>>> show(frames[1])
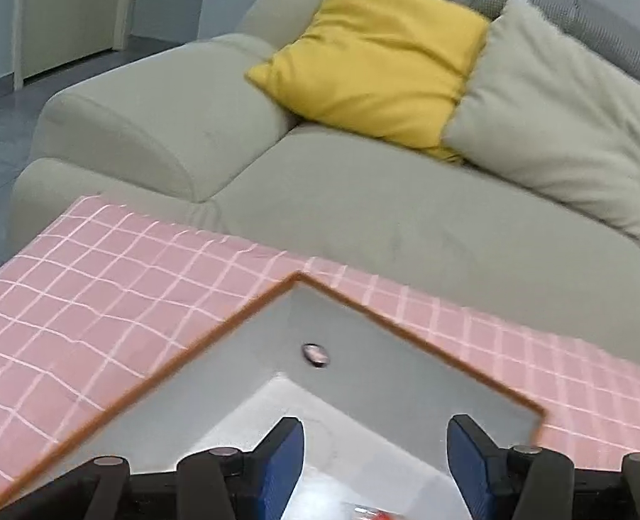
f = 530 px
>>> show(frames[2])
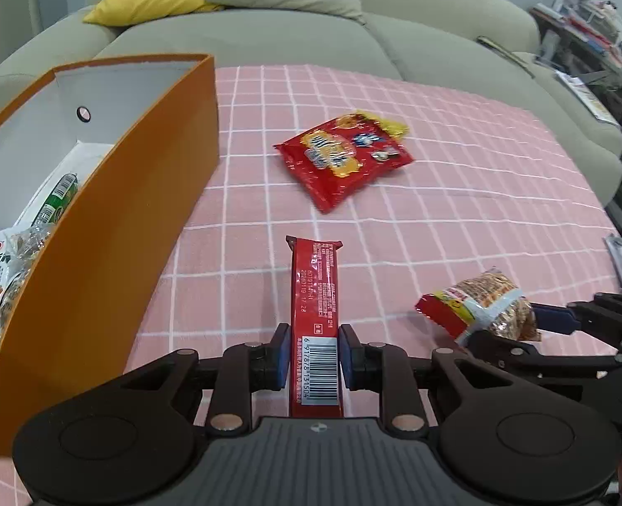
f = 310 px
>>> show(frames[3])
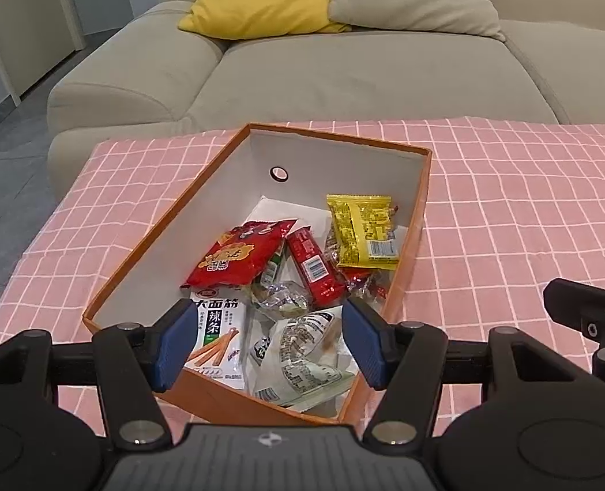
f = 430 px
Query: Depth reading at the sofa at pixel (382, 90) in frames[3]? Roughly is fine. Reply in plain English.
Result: Depth: 74cm.
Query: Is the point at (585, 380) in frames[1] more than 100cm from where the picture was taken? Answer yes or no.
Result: No
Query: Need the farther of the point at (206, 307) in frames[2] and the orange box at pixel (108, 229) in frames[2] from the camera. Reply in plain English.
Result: Farther: the point at (206, 307) in frames[2]
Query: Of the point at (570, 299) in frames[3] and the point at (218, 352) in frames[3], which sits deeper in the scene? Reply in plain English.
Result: Probably the point at (218, 352) in frames[3].
